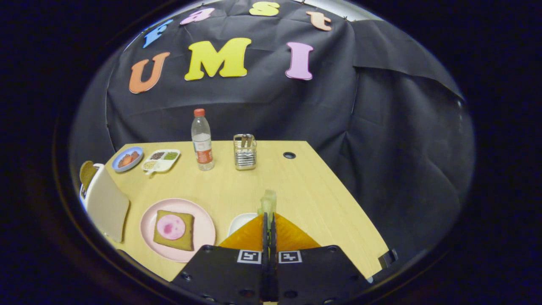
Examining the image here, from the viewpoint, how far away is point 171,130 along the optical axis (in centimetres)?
63.1

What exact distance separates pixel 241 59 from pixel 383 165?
104.7 centimetres

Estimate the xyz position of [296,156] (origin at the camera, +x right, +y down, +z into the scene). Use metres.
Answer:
(0.100, 0.004, 0.619)

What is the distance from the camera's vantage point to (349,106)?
75.2 centimetres

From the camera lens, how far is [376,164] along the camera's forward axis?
646 millimetres

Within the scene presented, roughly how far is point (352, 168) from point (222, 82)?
102.1cm

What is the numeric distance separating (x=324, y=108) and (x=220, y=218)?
2.781ft

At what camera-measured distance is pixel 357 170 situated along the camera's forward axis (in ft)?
2.60

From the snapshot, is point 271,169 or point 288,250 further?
point 271,169

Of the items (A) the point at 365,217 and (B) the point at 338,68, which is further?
(B) the point at 338,68

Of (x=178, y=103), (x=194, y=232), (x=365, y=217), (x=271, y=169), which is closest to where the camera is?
(x=194, y=232)

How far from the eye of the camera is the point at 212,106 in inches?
25.80

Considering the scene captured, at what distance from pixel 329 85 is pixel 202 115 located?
741mm

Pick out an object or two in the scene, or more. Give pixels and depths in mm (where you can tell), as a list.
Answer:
- divided white dish [161,160]: 408 mm
- water bottle [202,142]
- blue bowl [127,159]
- brown bread slice [87,171]
- metal holder [244,151]: 449 mm
- pink plate [204,226]: 235 mm

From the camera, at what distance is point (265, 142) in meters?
0.71

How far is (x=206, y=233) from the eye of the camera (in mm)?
221

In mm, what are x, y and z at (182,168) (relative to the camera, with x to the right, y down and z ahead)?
(-342, 57, 421)

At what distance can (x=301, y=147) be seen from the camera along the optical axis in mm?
716
